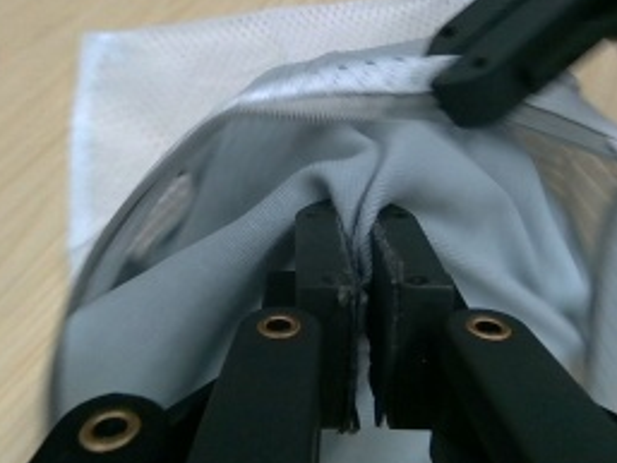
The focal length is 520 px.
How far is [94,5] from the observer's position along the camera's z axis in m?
0.371

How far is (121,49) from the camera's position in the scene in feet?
1.121

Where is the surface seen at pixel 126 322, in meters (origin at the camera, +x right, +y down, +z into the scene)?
(-0.037, 0.018, 0.106)

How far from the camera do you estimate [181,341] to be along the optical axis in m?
0.103

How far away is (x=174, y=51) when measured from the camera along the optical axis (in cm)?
33.8

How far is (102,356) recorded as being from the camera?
10.8 centimetres

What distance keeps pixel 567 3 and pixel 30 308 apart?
239 mm

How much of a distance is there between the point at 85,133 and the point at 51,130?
0.021 m

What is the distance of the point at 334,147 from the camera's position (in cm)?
11.6

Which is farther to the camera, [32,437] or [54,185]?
[54,185]

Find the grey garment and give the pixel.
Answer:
(277, 176)

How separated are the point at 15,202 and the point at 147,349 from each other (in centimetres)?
21.2

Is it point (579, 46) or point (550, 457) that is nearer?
point (550, 457)

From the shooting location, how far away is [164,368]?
4.07 inches

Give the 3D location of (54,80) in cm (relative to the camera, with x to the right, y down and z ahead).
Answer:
(-16.2, -9.7, 32.6)

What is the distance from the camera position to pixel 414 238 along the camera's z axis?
0.089m

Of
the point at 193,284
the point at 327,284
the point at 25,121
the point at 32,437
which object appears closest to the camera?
the point at 327,284
